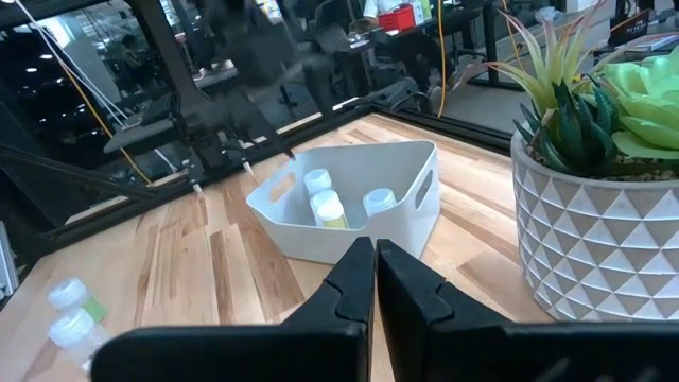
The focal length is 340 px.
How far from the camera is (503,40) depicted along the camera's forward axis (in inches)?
141.00

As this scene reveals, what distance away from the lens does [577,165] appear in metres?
0.19

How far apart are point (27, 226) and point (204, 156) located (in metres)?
0.33

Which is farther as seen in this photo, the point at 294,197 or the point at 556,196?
the point at 294,197

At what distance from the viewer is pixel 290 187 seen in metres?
0.47

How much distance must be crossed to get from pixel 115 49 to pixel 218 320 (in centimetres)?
347.4

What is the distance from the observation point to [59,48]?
279.0 cm

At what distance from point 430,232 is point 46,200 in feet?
2.43

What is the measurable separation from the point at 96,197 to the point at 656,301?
2.931 feet

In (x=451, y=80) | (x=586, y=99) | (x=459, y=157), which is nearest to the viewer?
(x=586, y=99)

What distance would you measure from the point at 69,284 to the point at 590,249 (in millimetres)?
495

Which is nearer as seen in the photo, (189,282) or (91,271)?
(189,282)

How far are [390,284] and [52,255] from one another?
78.9 cm

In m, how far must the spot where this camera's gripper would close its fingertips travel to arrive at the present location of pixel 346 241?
0.23

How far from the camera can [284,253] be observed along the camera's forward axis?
16.03 inches

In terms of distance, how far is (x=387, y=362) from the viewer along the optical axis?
0.845ft

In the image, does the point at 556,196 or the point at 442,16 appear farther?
the point at 442,16

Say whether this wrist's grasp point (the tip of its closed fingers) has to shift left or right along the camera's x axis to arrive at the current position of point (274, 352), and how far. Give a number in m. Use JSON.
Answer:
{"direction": "left", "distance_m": 0.018}

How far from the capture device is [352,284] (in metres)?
0.07

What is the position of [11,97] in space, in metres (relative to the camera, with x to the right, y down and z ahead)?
(-2.618, -0.740, 2.664)

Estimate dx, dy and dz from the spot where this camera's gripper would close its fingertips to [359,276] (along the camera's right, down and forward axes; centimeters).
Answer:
(-0.7, 0.0, -3.3)

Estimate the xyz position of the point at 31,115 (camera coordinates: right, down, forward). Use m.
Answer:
(-2.564, -0.625, 2.771)

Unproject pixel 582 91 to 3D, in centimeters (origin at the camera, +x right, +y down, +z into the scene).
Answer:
(13.6, -5.7, 19.5)

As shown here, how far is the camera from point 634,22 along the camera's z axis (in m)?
2.60

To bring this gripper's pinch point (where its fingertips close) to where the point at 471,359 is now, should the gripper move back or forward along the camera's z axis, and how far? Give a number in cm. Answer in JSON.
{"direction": "back", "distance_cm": 6.6}

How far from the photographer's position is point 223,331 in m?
0.04

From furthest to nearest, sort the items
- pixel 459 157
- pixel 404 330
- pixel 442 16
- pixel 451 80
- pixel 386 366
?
pixel 451 80 > pixel 442 16 > pixel 459 157 > pixel 386 366 > pixel 404 330
